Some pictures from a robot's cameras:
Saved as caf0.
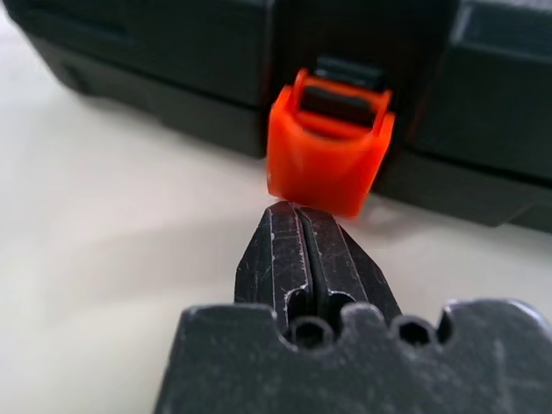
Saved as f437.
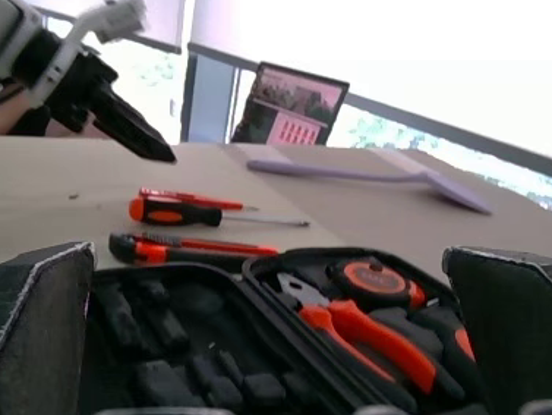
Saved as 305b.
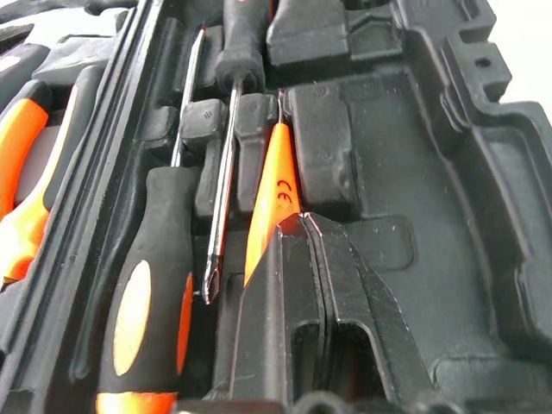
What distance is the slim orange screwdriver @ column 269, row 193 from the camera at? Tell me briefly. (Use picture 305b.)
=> Somewhere near 128 millimetres.
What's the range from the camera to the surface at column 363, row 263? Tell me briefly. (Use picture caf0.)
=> It's roughly 68 millimetres from the lens.
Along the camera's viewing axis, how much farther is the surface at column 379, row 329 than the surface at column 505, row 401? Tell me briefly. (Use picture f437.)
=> 275 millimetres, approximately.
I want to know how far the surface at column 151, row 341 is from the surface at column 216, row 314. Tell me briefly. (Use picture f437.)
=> I'd say 49 millimetres.
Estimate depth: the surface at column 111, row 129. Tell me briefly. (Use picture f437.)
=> Its depth is about 451 millimetres.
